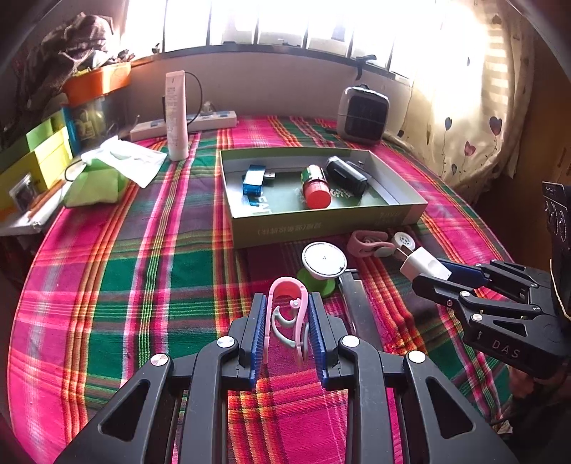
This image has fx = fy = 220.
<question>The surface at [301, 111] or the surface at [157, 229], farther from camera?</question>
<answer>The surface at [301, 111]</answer>
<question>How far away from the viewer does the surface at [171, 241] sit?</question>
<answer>0.193 meters</answer>
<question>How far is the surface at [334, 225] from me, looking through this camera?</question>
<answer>0.209 meters</answer>
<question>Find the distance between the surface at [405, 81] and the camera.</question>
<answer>0.509 meters</answer>
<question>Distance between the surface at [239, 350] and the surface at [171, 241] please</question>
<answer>0.158 meters</answer>
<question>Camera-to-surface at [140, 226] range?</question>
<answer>0.202 meters</answer>
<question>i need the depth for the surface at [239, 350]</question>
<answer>0.073 meters</answer>
